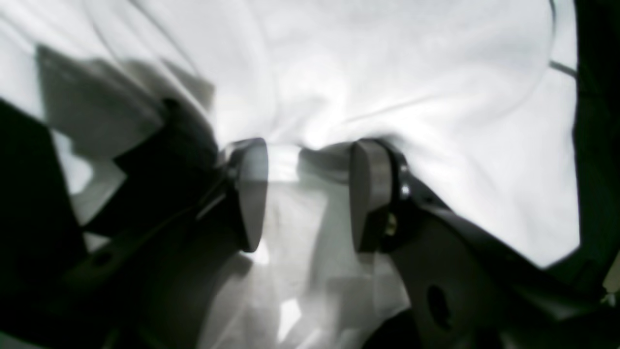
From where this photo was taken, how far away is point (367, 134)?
0.105 metres.

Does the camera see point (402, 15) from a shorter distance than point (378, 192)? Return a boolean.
False

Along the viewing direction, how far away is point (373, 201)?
0.082 metres.

